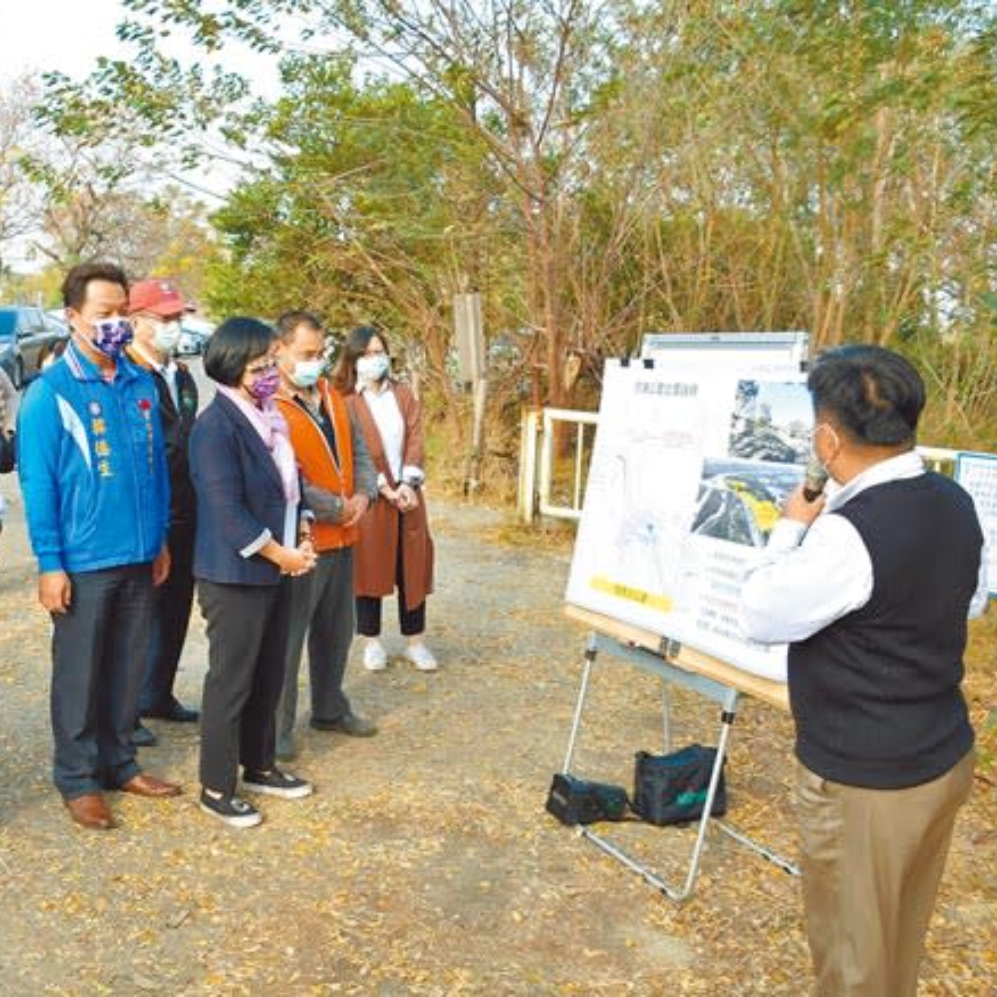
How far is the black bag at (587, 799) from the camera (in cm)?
383.0
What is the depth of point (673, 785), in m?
3.865
